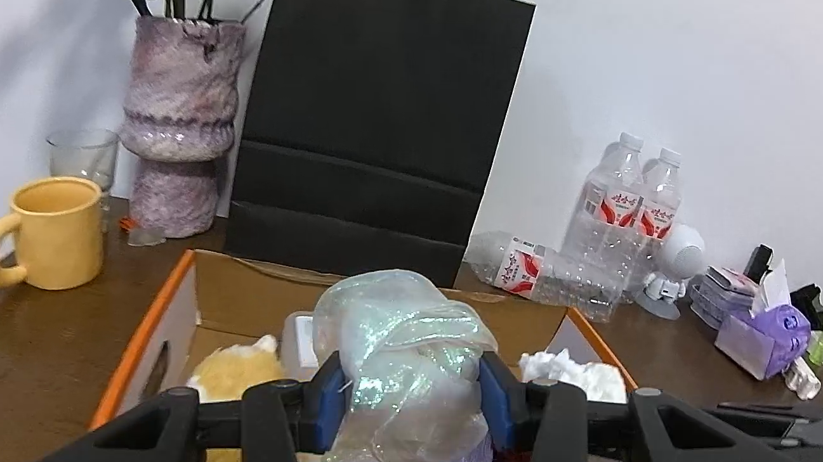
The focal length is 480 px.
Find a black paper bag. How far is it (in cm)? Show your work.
Location: (381, 125)
Endpoints: (248, 96), (494, 156)
Apparent size = sqrt((494 - 248)^2 + (156 - 96)^2) = 253 px
Real size ≈ 25.1 cm
Depth = focal length * real size / apparent size = 480 * 25.1 / 253 = 47.6 cm
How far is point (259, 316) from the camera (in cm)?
36.6
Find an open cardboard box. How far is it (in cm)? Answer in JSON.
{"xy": [165, 321], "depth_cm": 26.8}
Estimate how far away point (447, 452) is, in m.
0.136
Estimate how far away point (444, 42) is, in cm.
43.0
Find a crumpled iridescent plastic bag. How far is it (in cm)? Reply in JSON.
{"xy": [407, 347], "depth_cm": 13.5}
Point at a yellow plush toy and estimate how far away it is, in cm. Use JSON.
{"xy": [228, 372], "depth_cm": 21.7}
